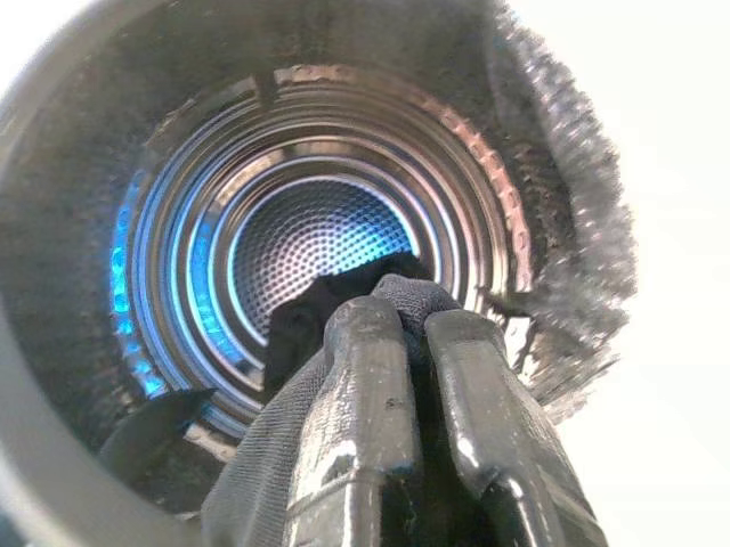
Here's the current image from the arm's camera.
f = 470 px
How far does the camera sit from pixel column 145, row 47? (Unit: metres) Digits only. 0.406
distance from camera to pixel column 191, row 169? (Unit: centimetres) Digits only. 67.3
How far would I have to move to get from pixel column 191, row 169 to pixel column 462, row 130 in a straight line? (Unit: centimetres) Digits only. 40.1
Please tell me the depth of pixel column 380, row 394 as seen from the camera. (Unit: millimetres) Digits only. 62
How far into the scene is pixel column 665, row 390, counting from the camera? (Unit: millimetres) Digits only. 244
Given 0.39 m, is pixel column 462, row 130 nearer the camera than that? no
